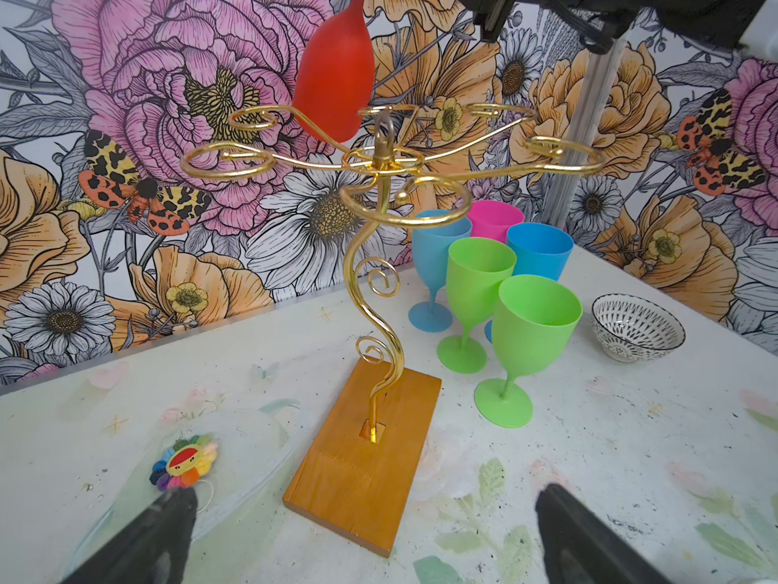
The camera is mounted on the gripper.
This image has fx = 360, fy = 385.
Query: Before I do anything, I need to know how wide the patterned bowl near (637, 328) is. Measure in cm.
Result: About 12.7 cm
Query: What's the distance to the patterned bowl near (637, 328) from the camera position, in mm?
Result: About 548 mm
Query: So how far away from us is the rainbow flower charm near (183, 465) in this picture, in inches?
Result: About 15.9 in
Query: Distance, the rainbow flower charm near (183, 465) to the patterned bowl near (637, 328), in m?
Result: About 0.655 m
